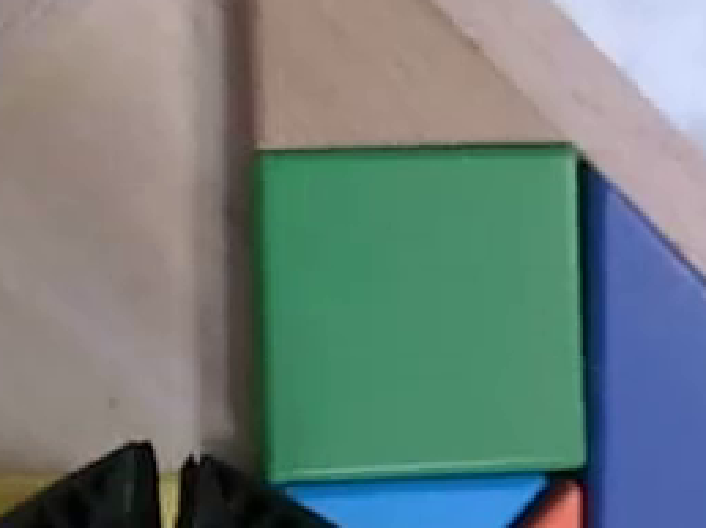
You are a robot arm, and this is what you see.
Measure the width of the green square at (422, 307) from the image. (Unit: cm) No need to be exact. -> My estimate is 3 centimeters.
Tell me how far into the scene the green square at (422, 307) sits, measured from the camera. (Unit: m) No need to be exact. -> I'd say 0.13 meters.
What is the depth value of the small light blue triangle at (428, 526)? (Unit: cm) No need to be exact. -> Its depth is about 13 centimeters.
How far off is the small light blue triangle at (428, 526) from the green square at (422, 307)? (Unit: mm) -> roughly 24 millimeters
